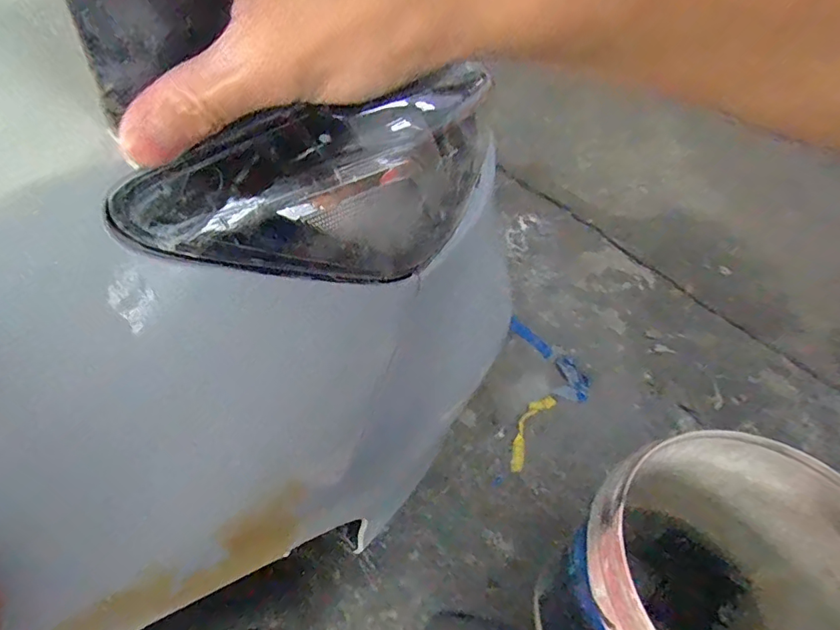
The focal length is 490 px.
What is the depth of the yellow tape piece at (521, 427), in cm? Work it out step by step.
Endpoints: (550, 395), (510, 472)
Real size ≈ 16.6 cm
Apparent size = √((550 − 510)² + (472 − 395)²) = 87 px
Depth = focal length × real size / apparent size = 490 × 16.6 / 87 = 93.5 cm
